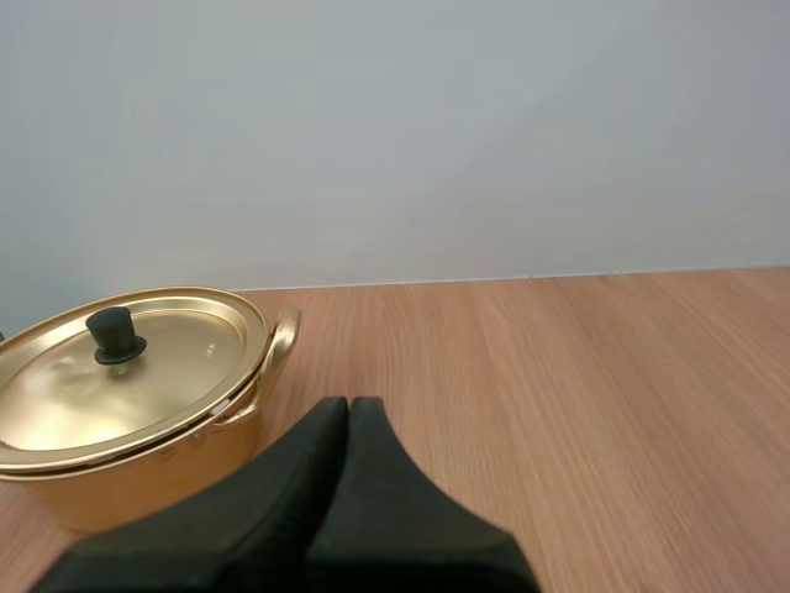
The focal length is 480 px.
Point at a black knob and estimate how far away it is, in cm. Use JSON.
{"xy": [111, 326], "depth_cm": 26.3}
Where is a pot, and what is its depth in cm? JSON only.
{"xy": [132, 394], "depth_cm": 25.2}
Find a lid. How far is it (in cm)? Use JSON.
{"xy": [100, 392], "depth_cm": 25.6}
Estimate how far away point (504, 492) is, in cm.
27.2
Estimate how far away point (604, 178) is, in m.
0.453
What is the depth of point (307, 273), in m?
0.499
